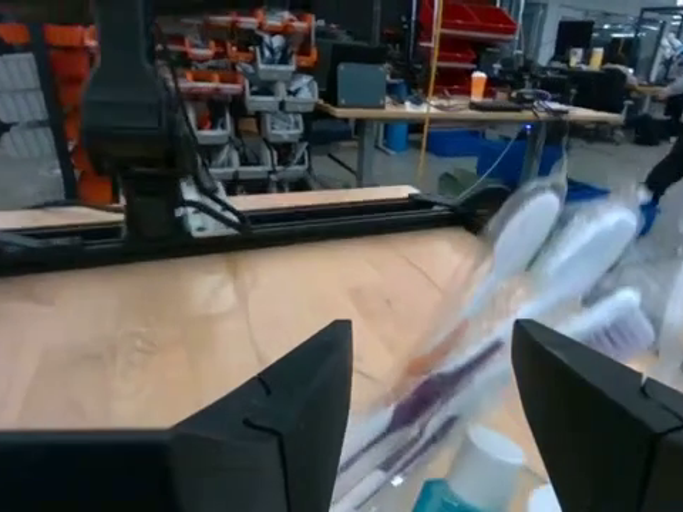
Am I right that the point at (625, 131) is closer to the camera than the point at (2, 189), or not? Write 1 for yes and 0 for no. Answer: 0
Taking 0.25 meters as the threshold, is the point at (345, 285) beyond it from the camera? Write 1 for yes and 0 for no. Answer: 1
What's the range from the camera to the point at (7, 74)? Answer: I'd estimate 2.1 meters.
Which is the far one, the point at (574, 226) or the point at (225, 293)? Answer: Looks like the point at (225, 293).
